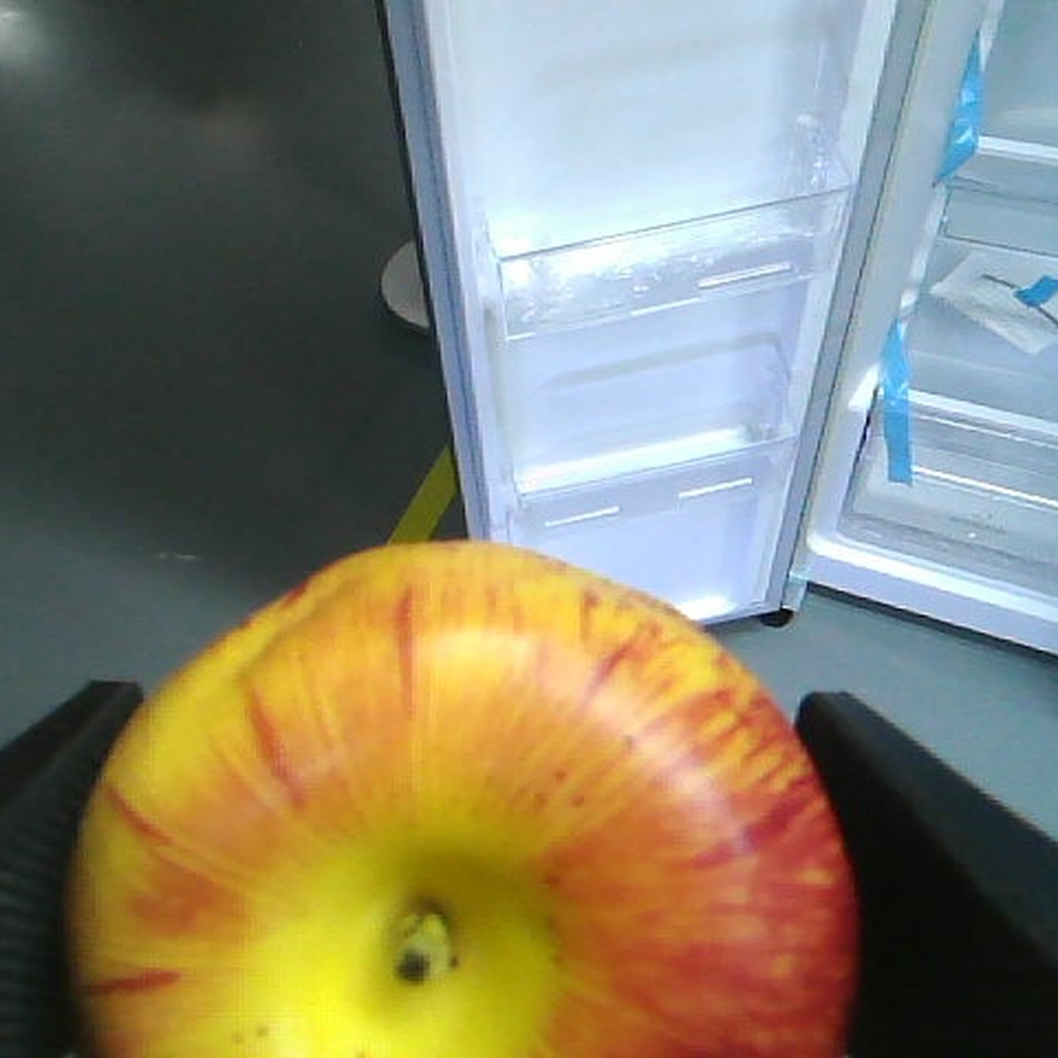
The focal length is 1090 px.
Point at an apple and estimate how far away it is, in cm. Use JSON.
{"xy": [466, 772], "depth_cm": 8.8}
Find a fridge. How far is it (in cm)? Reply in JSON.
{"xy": [1030, 331], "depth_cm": 121.3}
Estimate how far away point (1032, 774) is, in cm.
126.9
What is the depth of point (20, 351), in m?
1.939
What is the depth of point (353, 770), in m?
0.088
